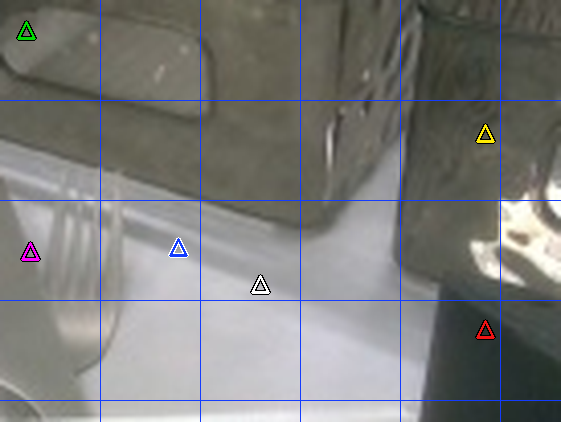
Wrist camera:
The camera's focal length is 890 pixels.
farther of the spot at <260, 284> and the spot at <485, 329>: the spot at <260, 284>
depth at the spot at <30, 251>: 11 inches
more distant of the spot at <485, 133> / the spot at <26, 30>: the spot at <26, 30>
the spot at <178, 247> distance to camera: 11 inches
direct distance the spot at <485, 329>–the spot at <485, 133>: 5 inches
